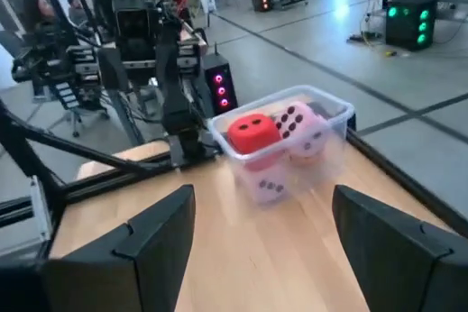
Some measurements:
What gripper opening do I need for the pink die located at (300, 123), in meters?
I'd put it at 0.078 m.

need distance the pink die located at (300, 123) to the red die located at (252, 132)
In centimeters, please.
It comes to 9.0 cm.

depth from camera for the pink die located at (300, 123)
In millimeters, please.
Its depth is about 533 mm.

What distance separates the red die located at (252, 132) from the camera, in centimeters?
Roughly 52.1 cm.

